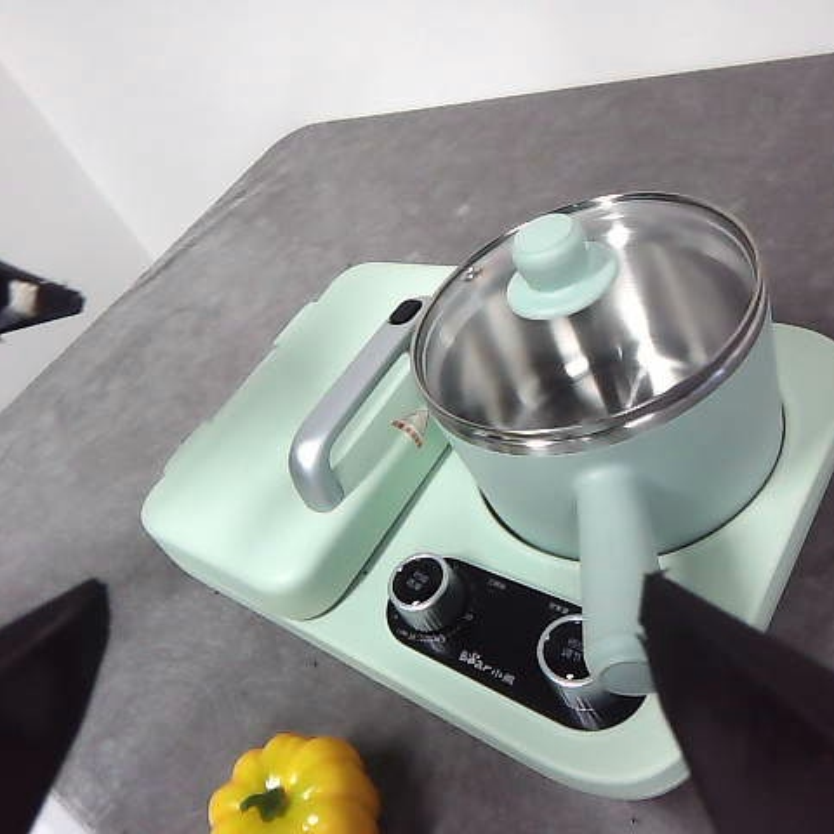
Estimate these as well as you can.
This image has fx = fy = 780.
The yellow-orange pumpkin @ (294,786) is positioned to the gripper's left.
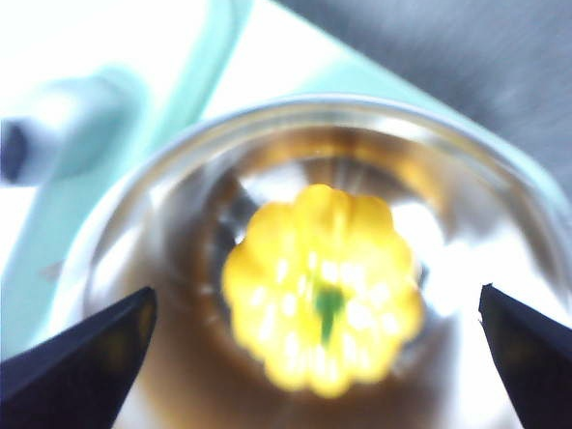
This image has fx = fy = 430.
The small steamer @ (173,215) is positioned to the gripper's left.
